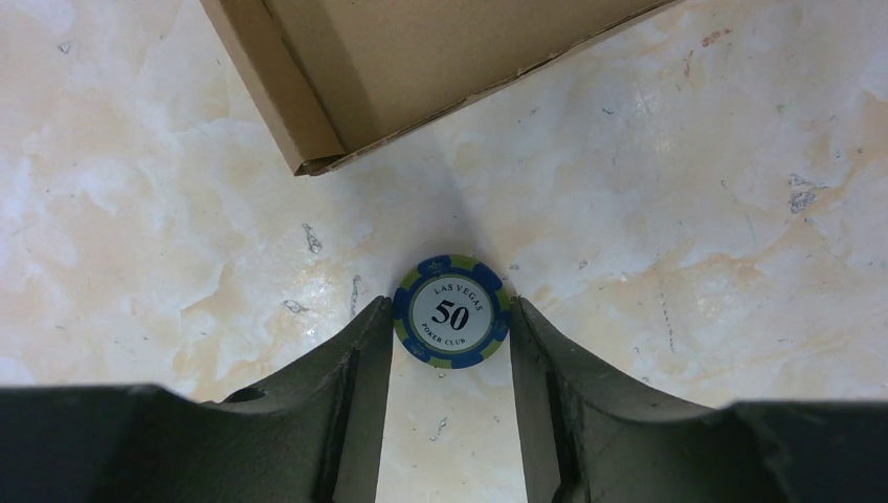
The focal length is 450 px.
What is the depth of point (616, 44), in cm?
13.1
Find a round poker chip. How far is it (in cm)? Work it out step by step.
Position in the image: (451, 298)
Endpoints: (451, 255), (451, 367)
Span in the image = 367 - 255 = 112 px
Real span ≈ 3.9 cm
Depth = focal length · real span / span in the image = 450 · 3.9 / 112 = 15.7 cm
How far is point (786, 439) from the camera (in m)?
0.031
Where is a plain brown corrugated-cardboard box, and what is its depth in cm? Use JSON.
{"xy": [359, 67], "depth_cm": 13.6}
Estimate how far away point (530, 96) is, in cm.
13.6
